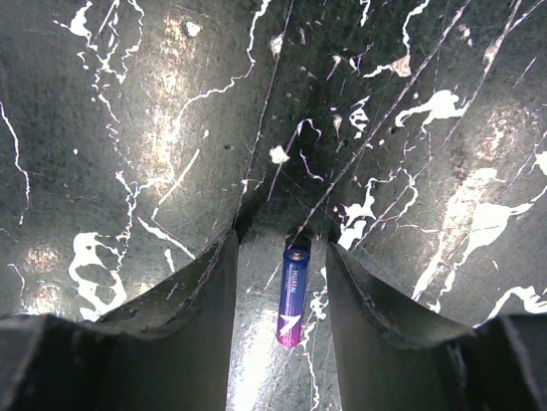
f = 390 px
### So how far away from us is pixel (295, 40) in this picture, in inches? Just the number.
4.7

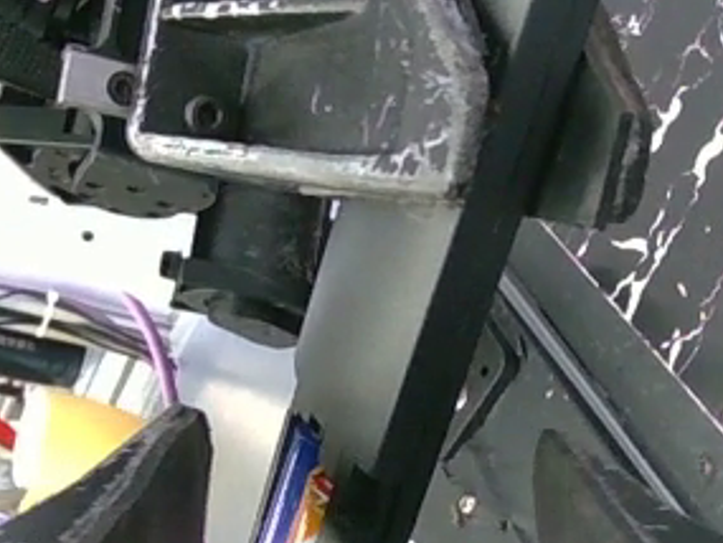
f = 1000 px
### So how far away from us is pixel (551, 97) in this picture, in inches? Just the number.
4.5

